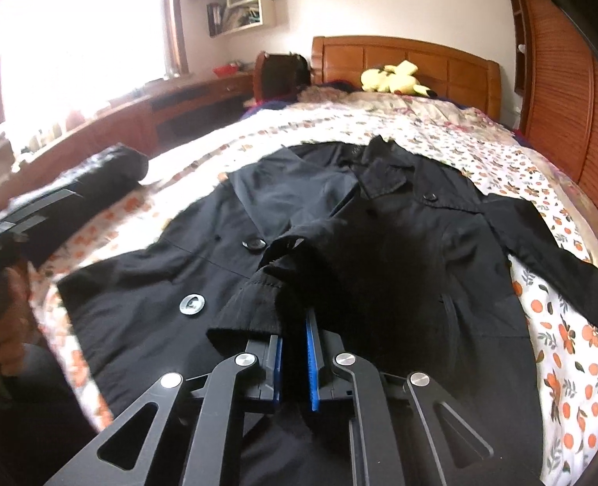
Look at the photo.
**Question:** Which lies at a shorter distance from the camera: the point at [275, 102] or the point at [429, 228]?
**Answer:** the point at [429, 228]

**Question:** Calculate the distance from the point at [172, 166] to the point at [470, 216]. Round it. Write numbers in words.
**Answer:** seventy centimetres

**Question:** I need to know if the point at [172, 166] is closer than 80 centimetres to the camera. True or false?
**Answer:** true

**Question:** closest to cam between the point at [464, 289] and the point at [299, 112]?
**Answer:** the point at [464, 289]

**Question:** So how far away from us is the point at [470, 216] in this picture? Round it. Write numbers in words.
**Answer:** twenty-nine centimetres

